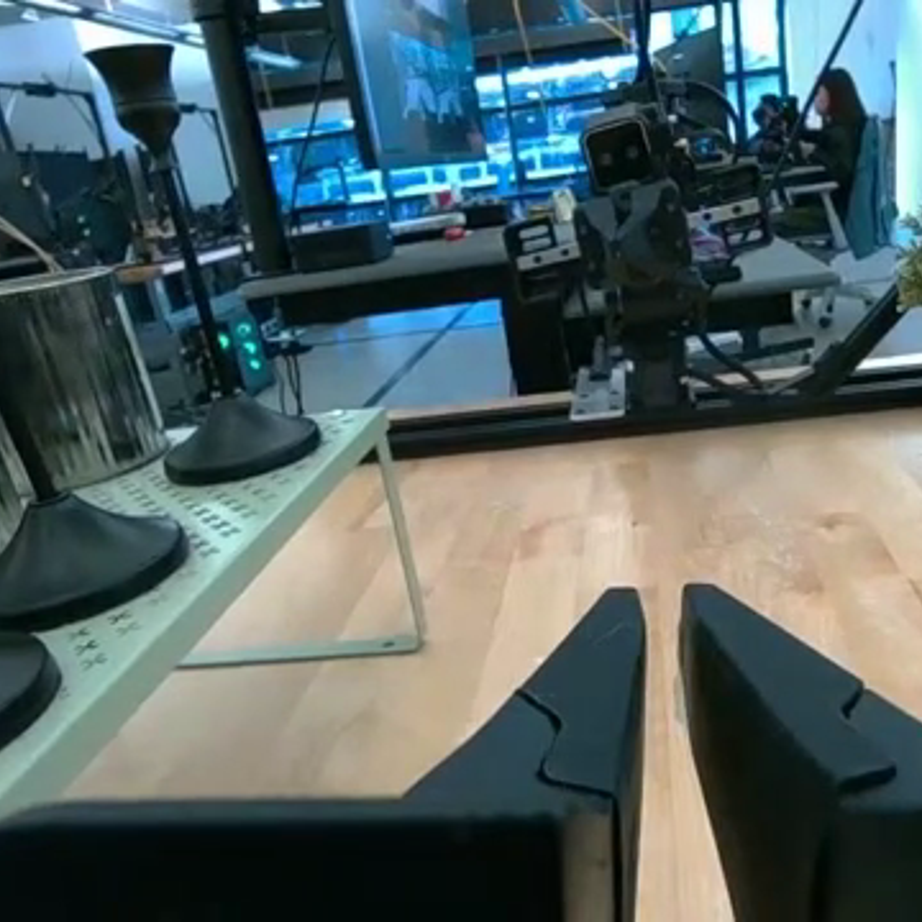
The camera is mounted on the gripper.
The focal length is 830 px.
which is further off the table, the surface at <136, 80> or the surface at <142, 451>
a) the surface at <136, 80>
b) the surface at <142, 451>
a

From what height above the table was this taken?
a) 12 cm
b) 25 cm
b

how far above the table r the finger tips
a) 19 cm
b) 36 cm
a

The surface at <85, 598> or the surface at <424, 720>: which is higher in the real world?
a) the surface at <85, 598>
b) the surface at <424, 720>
a

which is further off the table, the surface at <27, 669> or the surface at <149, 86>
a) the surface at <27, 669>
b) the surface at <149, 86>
b

